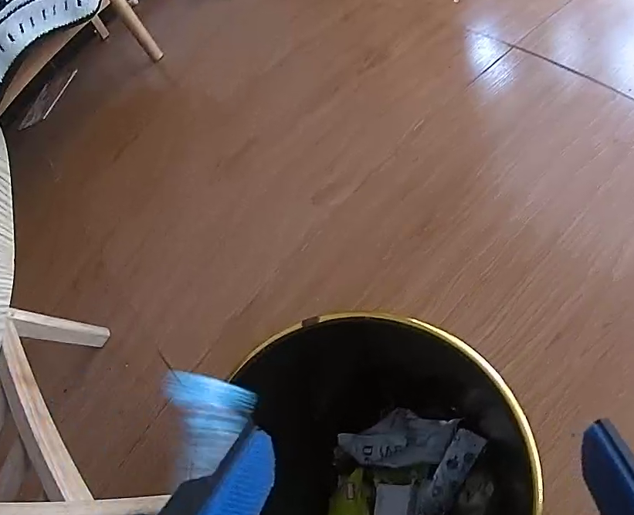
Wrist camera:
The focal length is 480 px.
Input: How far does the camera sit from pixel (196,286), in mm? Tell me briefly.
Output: The estimated depth of pixel (196,286) from the camera is 760 mm.
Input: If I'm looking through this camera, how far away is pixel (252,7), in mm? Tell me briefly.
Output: The camera is separated from pixel (252,7) by 1194 mm.
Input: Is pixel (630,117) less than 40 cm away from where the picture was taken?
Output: no
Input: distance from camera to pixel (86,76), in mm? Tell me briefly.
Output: The estimated depth of pixel (86,76) from the camera is 1431 mm.
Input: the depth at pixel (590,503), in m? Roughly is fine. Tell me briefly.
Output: Pixel (590,503) sits 0.41 m from the camera.
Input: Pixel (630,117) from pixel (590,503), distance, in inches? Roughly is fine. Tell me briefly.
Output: Pixel (590,503) lies at a distance from pixel (630,117) of about 23 in.
